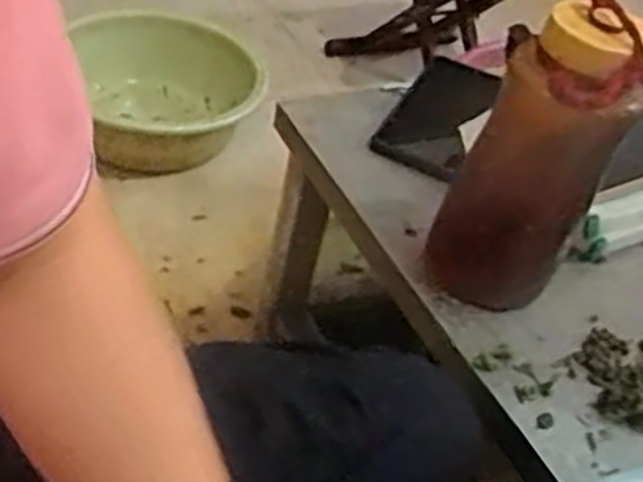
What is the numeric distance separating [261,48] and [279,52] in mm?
43

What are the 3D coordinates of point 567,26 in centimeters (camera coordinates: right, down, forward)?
(14.3, -12.8, 55.4)

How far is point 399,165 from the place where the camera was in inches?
29.88

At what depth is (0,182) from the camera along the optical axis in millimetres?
299

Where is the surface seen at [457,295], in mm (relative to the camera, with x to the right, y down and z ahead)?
(93, 40, 637)

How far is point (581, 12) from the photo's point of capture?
0.57m

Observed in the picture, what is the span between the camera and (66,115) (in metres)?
0.32

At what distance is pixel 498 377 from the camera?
59.1 centimetres

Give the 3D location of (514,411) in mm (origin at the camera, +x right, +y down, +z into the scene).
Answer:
(120, 110, 573)

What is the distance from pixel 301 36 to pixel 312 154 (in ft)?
4.32

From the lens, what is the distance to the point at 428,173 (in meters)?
0.76

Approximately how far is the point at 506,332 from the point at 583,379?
0.188 ft

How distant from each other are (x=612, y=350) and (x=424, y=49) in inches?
51.17

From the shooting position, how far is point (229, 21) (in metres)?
2.01

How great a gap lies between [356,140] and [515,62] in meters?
0.23

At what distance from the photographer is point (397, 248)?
67.9 cm

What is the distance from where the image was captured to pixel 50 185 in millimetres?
324
